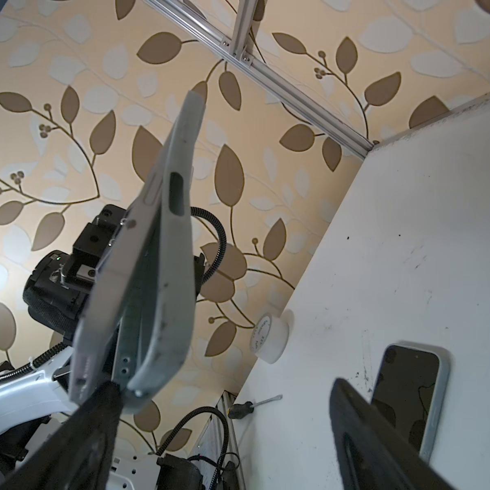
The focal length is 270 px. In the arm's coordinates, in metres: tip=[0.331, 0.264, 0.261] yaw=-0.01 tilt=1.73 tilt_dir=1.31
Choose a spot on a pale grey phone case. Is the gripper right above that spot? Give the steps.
Pale grey phone case: pixel (168, 297)
Spot straight below the gripper: right of the image
Offset right in the image ≈ 0.025 m (measured parallel to the ground, though from here the point appears left of the landing spot)
Offset up in the image ≈ -0.015 m
Image right, in the arm's axes = (cos(yaw), sin(yaw)) = (cos(-0.01), sin(-0.01)) = (1.000, -0.010)
Image up, in the arm's axes = (-sin(yaw), cos(yaw)) = (0.010, 1.000)
Move = offset right · image right + offset up · image up = 0.025 · (1.000, -0.010) + (-0.015) · (0.010, 1.000) = (0.025, -0.015) m
Goal = tip + move = (0.331, 0.264) + (0.025, -0.015) = (0.356, 0.249) m
Length of the move = √(0.025² + (-0.015)²) = 0.029 m
Lined up (within 0.02 m)? 0.029 ≥ 0.02, so no
